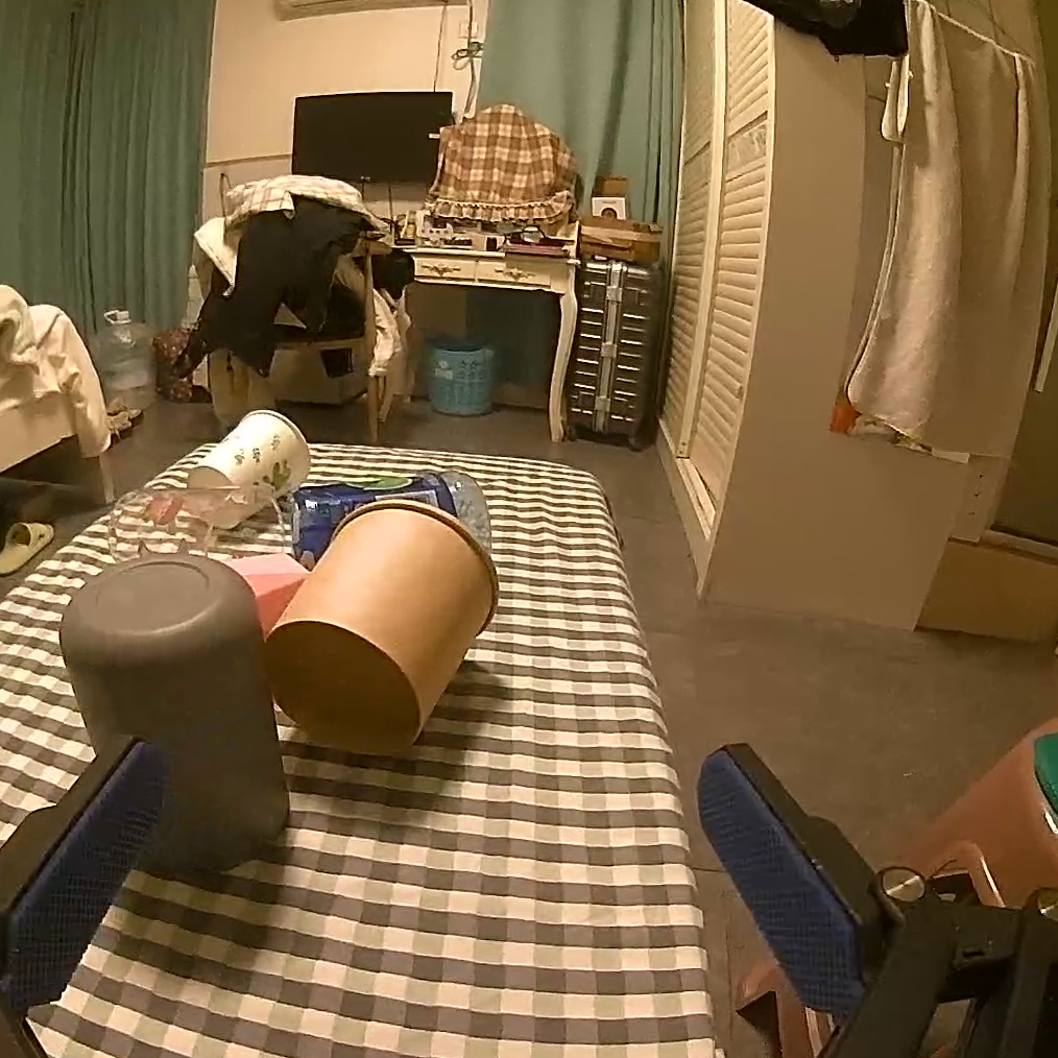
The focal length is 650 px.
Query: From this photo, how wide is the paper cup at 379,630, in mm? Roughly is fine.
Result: approx. 72 millimetres
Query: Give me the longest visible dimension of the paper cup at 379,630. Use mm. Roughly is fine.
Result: approx. 118 millimetres
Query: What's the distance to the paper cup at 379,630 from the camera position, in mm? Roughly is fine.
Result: approx. 240 millimetres
